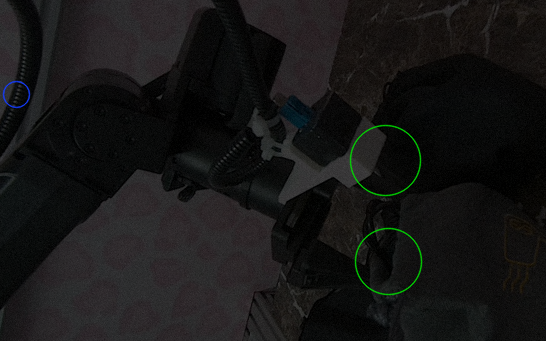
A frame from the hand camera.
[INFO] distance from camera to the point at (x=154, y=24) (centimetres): 64.8
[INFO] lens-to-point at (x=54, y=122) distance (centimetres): 27.4
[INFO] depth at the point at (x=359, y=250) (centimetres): 50.7
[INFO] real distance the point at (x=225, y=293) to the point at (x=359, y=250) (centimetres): 36.4
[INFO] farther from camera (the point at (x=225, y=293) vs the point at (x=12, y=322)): point at (x=225, y=293)
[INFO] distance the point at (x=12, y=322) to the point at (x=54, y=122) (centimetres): 53.4
